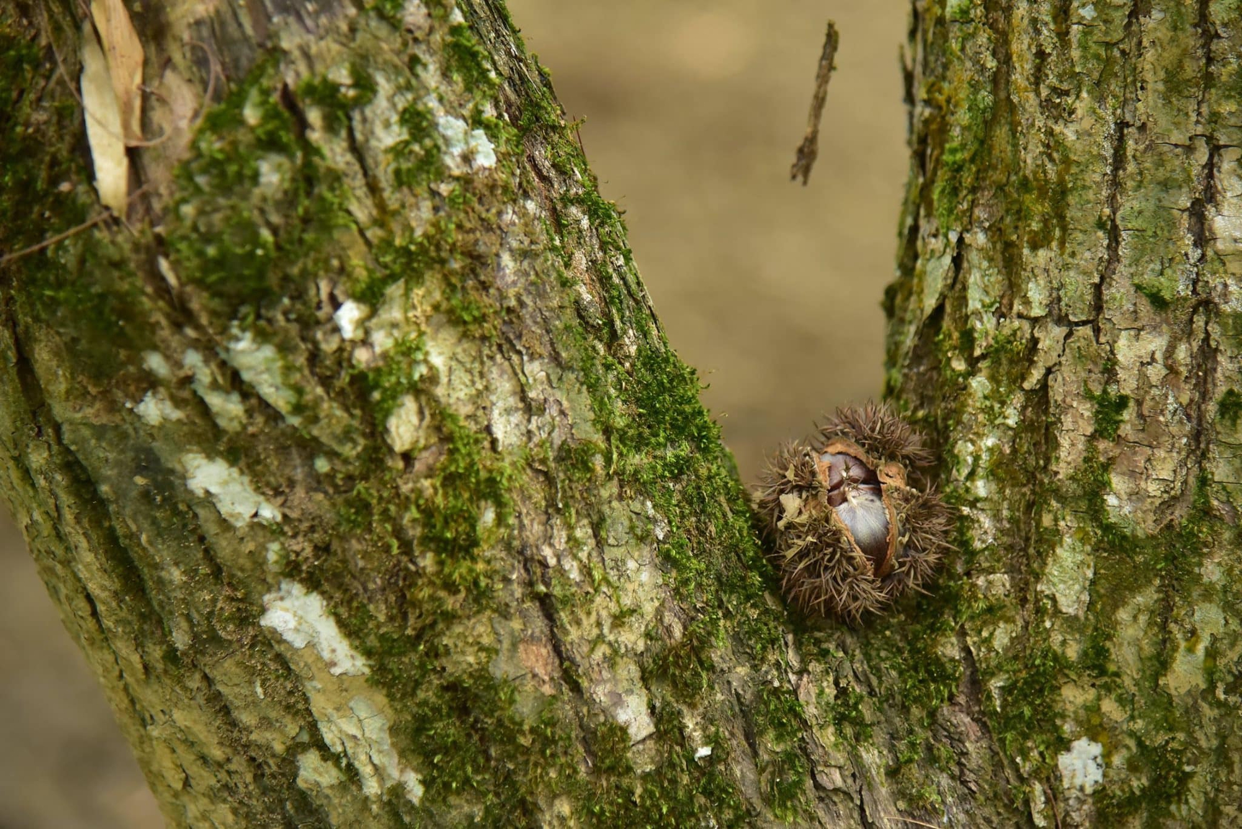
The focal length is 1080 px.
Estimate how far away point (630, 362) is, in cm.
28.5
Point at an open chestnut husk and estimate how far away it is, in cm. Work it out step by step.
Position in the image: (853, 515)
Edges: (833, 615), (873, 403)
Size in pixels = √((873 − 833)² + (615 − 403)²) = 216 px
Real size ≈ 6.3 cm
Depth = focal length × real size / size in pixels = 1080 × 6.3 / 216 = 31.5 cm
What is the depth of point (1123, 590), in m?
0.30
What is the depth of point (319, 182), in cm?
23.5
